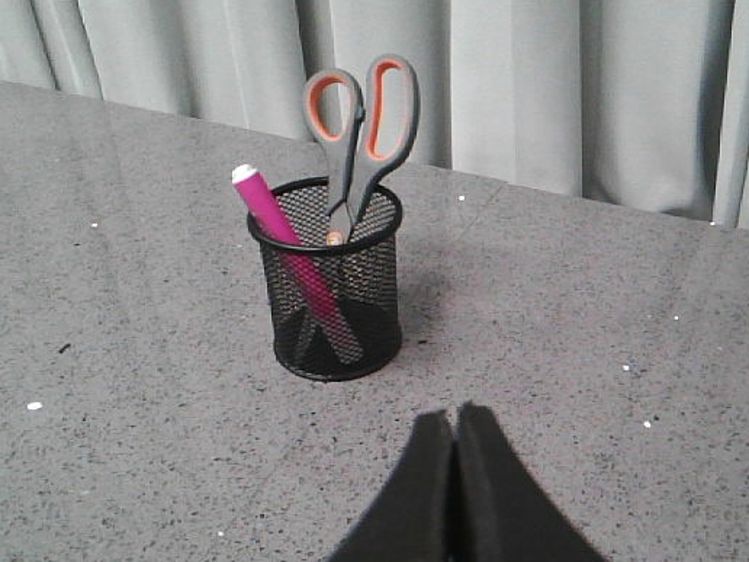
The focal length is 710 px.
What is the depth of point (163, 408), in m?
0.409
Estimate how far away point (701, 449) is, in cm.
39.5
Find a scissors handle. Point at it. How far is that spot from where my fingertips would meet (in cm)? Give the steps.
Where the fingertips would meet: pixel (462, 463), depth: about 11.7 cm
Scissors handle: pixel (338, 144), depth: about 42.9 cm
Forward = object depth - fingertip depth = 42.9 - 11.7 = 31.2 cm
Right of the fingertips: about -7.3 cm
Down from the fingertips: about -10.8 cm
Distance = sqrt(forward^2 + right^2 + down^2) = sqrt(31.2^2 + (-7.3)^2 + (-10.8)^2) = 33.8 cm
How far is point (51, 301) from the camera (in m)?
0.487
